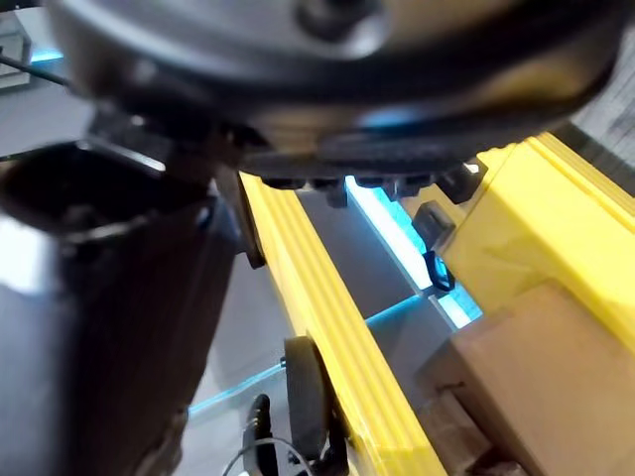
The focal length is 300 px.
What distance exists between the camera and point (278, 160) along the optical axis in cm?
6.5

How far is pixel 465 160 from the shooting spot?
0.218ft

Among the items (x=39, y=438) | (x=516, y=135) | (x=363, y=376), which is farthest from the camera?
(x=363, y=376)

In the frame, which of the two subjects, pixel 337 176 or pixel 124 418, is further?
pixel 337 176

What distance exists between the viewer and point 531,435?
424 mm

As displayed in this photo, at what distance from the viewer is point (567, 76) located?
5.2 cm

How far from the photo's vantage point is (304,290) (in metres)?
0.320

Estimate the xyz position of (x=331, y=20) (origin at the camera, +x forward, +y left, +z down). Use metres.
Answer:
(0.044, -0.001, -0.033)

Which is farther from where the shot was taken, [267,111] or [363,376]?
[363,376]

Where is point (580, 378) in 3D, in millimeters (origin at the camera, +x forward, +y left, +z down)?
(468, -404, 208)

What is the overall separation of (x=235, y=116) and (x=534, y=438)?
567 mm

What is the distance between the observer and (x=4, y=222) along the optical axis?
36mm

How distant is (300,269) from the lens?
33.0 centimetres

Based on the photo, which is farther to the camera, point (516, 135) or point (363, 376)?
point (363, 376)

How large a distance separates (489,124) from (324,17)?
3.5 centimetres

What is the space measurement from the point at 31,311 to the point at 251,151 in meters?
0.043

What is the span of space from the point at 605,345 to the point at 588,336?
28 millimetres

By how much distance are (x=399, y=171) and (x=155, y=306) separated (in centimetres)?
5.6

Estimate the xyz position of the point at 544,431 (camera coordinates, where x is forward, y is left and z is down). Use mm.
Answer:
(427, -316, 267)

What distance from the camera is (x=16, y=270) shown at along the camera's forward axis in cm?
3.6

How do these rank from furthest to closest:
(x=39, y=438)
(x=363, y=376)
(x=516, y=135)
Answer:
(x=363, y=376)
(x=516, y=135)
(x=39, y=438)

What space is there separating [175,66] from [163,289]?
1.37 inches

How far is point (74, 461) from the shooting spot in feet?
0.147
